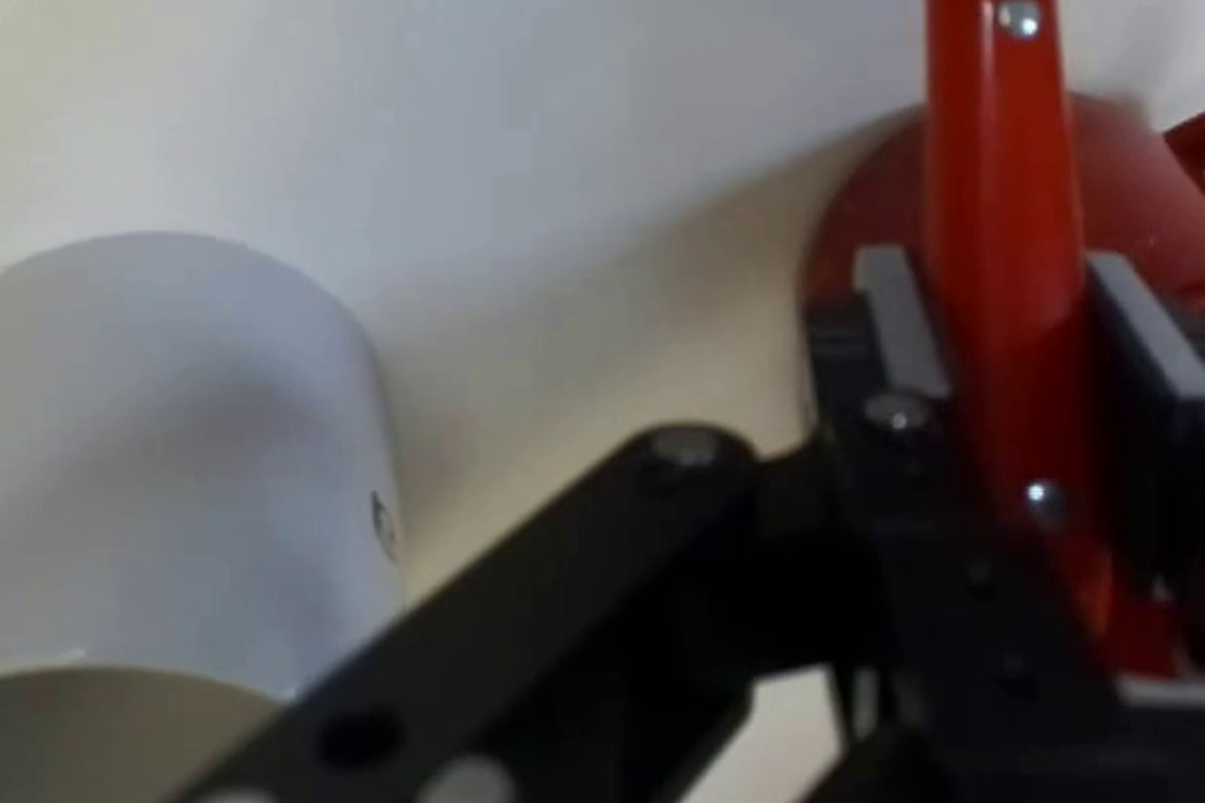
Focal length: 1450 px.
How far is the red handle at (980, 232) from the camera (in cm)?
15.2
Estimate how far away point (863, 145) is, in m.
0.266
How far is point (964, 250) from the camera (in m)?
0.155
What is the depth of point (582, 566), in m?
0.107
